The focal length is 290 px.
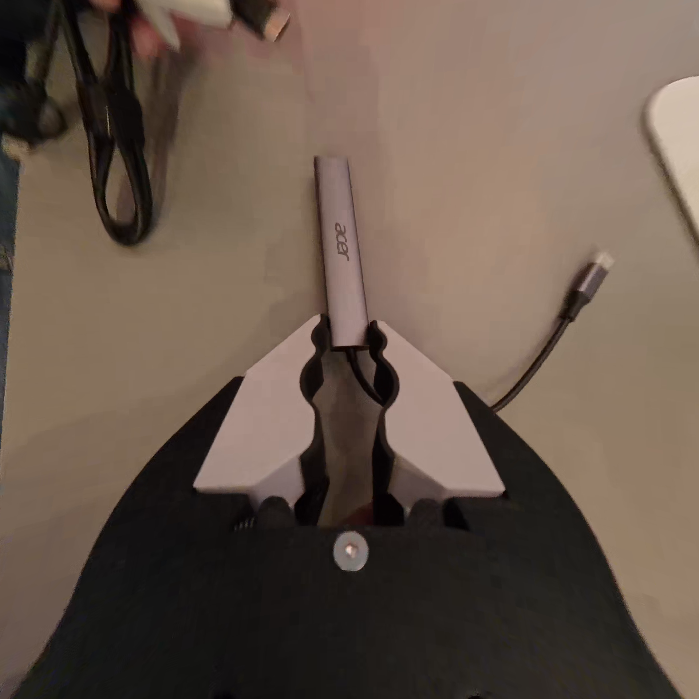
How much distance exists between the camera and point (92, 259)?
18.3 centimetres

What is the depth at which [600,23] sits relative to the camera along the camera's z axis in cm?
20.1

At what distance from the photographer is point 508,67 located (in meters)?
0.198

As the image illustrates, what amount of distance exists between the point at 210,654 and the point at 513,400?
6.38 inches

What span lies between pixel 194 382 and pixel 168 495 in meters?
0.119

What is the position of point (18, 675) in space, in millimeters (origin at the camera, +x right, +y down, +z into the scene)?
(-161, 158, 142)

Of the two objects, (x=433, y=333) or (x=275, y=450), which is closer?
(x=275, y=450)

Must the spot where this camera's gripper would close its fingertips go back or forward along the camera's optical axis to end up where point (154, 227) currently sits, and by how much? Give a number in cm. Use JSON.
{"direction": "forward", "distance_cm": 3.3}

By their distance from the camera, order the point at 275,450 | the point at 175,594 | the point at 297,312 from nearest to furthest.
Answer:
1. the point at 175,594
2. the point at 275,450
3. the point at 297,312

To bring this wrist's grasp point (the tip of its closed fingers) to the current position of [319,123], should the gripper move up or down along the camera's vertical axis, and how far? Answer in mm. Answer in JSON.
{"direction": "up", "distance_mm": 136}

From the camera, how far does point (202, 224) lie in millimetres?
185

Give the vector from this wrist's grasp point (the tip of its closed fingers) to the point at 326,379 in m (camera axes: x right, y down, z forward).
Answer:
(-0.014, 0.031, 0.013)

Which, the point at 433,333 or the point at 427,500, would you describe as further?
the point at 433,333

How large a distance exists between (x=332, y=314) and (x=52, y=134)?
0.235m

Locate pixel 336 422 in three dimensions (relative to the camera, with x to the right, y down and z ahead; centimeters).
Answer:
(-0.7, 4.0, 16.1)

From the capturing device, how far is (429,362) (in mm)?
102

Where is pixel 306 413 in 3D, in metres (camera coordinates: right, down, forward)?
(-0.012, 0.018, 0.081)

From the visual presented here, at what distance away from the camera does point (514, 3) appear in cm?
20.6

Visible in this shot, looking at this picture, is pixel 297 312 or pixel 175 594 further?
pixel 297 312

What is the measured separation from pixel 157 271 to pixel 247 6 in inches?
5.26

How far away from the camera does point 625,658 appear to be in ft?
0.137

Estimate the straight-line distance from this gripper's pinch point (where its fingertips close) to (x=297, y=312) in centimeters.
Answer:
3.8

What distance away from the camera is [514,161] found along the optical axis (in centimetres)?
18.5

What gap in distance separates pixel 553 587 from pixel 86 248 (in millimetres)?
261

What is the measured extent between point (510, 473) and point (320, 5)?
31.8 centimetres

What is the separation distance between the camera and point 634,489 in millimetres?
149

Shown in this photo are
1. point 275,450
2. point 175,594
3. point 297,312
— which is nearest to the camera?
point 175,594
